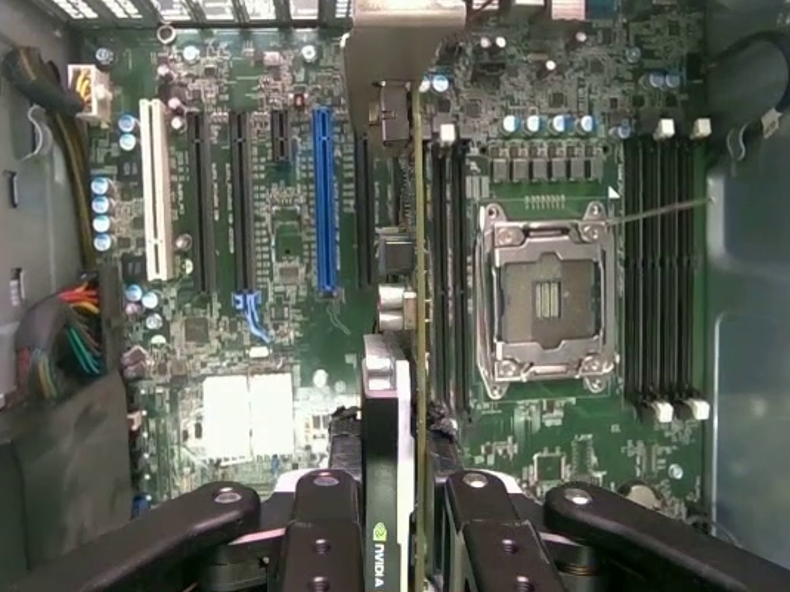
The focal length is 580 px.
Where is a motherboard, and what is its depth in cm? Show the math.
Pixel: (564, 126)
Endpoints: (121, 270), (699, 248)
Size in pixels = sqrt((699 - 121)^2 + (270 - 248)^2) = 578 px
Actual size: about 30.3 cm
Distance = focal length * actual size / size in pixels = 580 * 30.3 / 578 = 30.4 cm
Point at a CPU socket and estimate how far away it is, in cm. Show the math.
Pixel: (545, 288)
Endpoints: (543, 222), (546, 379)
Size in pixels = sqrt((546 - 543)^2 + (379 - 222)^2) = 157 px
Actual size: about 8.3 cm
Distance = focal length * actual size / size in pixels = 580 * 8.3 / 157 = 30.7 cm
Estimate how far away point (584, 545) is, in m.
0.095
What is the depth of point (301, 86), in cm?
29.2
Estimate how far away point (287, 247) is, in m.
0.296
